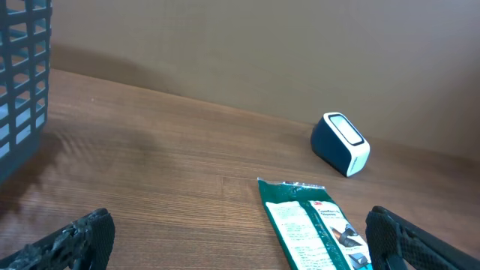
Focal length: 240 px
What's the distance to the long green packet @ (x=315, y=224) from the camera position?
32.8 centimeters.

Relative to the gripper's current aim, how far over and up or down is the long green packet @ (x=315, y=224)?
The move is 10.2 centimeters to the right and 18.1 centimeters down.

